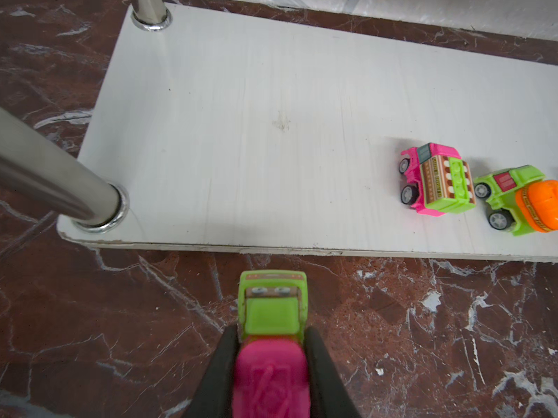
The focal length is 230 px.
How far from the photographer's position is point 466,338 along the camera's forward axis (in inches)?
8.30

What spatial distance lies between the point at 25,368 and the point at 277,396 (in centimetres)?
20.1

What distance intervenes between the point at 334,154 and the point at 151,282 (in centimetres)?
17.3

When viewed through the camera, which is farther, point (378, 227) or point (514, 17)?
point (514, 17)

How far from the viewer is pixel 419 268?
227 millimetres

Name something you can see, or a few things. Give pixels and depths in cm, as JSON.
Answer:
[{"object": "pink-and-green toy car", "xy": [272, 314], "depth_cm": 8.5}, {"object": "chrome post", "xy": [28, 159], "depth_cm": 8.4}]

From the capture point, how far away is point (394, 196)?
0.564 feet

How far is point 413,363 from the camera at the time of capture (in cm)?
19.8

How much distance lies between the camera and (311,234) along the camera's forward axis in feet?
0.50

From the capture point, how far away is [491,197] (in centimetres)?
17.1

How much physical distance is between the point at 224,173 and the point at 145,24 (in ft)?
0.46

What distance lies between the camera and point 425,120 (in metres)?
0.20

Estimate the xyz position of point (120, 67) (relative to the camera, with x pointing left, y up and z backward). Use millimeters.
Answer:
(119, 99, -175)

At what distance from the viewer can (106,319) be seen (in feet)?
0.58

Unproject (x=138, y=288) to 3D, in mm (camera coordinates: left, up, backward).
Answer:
(111, -59, -188)

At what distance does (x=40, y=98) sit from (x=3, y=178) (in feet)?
0.73

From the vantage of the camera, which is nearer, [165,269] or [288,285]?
[288,285]
